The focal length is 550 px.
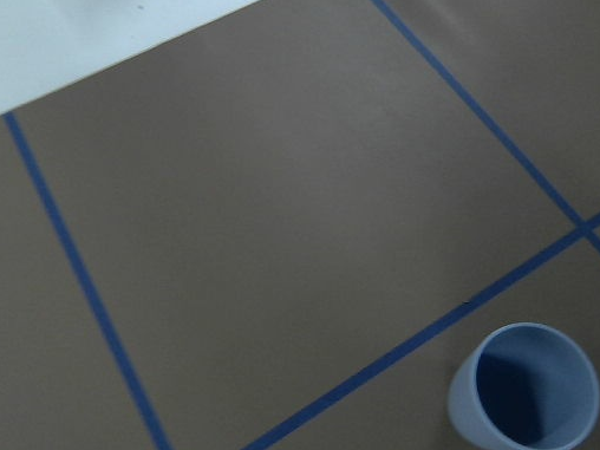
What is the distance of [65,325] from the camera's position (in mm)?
453

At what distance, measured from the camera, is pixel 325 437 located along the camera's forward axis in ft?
1.390

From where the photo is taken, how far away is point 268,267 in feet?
1.569

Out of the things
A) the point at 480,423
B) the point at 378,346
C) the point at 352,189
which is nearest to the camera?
the point at 480,423

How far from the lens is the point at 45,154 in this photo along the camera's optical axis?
0.518 metres

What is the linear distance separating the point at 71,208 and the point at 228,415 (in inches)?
9.19

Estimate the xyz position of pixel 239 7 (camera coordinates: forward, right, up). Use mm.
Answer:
(599, -66, 237)

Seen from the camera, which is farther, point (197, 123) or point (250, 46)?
point (250, 46)

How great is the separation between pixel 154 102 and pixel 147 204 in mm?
114

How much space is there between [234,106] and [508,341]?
330mm

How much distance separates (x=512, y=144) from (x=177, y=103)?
0.330m

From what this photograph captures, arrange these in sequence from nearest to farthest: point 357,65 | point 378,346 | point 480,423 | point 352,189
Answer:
point 480,423 → point 378,346 → point 352,189 → point 357,65

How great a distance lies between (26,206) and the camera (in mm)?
496

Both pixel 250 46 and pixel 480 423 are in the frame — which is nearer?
pixel 480 423

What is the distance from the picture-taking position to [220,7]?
1.979 feet

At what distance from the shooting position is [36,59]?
1.867ft

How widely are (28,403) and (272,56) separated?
393mm

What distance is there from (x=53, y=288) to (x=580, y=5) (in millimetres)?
616

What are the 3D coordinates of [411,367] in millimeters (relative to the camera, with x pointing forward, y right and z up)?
(447, 91, -116)

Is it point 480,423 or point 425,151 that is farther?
point 425,151

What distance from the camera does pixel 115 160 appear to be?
517 mm

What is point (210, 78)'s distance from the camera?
1.835 ft

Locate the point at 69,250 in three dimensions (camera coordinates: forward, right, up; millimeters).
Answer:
(479, -203, -23)
